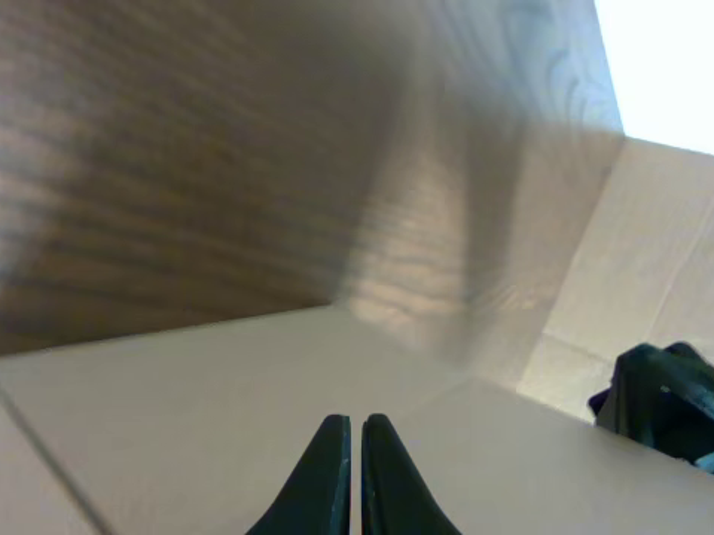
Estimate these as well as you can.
**Question:** Is the spot at pixel (568, 332) further away from the camera than the spot at pixel (307, 250)? Write 1 for yes and 0 for no.
**Answer:** 1

**Question:** What is the direct line distance between the spot at pixel (75, 428) and the spot at pixel (217, 454)? I need it in inches.
**Answer:** ~1.6 inches

**Question:** Measure how much further back the spot at pixel (676, 134) is relative to the spot at pixel (109, 309). I need it in inches.
**Answer:** ~23.6 inches

**Question:** The spot at pixel (75, 428): less than 10 inches from camera? Write 1 for yes and 0 for no.
**Answer:** 1

**Question:** Say the depth of the spot at pixel (548, 284). I need it in inches.
**Answer:** ~32.5 inches

**Question:** What distance separates the spot at pixel (217, 454) from the camera? I need it in inches.
**Answer:** ~5.4 inches

